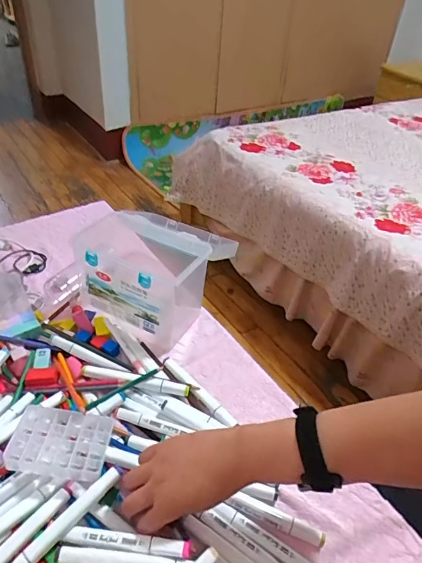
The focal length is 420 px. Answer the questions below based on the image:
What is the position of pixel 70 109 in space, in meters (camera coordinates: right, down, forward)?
(-0.822, -1.006, 2.443)

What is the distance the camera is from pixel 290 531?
1.519ft

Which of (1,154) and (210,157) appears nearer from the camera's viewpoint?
(210,157)

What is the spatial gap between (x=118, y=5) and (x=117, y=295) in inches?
68.58

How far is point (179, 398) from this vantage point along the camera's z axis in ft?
1.907

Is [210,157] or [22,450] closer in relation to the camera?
[22,450]

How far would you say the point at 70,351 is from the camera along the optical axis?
62.2 cm

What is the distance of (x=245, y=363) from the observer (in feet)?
2.156

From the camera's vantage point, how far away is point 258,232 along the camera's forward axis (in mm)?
1343

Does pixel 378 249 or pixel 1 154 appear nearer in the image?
pixel 378 249

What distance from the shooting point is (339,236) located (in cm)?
108.7

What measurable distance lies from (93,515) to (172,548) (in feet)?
0.338

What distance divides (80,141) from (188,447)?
2.324 meters

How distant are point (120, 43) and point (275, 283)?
1.447 metres

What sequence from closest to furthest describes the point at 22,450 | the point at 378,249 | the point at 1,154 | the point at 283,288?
the point at 22,450 < the point at 378,249 < the point at 283,288 < the point at 1,154

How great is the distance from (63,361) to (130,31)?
211.7cm

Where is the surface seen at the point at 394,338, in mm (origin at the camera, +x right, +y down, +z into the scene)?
(453, 141, 1026)

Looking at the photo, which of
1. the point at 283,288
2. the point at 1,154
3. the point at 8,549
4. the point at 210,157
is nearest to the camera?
the point at 8,549

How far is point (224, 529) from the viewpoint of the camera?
17.96 inches

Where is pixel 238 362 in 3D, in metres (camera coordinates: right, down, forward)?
(0.044, 0.128, 0.657)

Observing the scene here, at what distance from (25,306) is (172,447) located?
0.405 m

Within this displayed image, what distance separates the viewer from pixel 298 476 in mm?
384

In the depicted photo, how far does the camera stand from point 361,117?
68.46 inches
